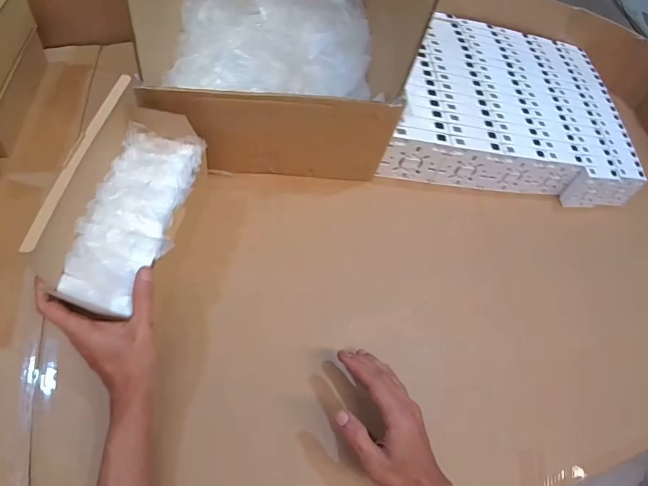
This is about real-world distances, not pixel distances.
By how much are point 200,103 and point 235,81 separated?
0.350ft

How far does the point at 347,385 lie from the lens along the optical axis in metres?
0.48

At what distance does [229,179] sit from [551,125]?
1.710 ft

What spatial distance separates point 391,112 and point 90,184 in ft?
1.11

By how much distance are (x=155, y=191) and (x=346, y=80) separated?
1.108ft

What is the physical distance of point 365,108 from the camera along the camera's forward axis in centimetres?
48.1

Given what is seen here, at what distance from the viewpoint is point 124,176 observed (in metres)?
0.42

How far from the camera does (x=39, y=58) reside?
562 millimetres

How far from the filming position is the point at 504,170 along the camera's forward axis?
0.62 metres

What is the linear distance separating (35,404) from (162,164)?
304mm

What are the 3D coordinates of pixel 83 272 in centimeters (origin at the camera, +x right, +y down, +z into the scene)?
(-22.4, 2.9, 37.4)

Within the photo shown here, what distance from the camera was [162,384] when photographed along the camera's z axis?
425mm

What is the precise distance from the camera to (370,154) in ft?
1.85

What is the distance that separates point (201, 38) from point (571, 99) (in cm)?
64.5

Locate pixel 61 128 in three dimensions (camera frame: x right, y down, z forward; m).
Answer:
(-0.377, -0.171, 0.554)

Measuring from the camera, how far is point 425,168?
0.61 meters

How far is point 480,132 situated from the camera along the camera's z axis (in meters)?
0.59

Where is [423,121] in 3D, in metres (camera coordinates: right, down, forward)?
(0.138, -0.159, 0.572)
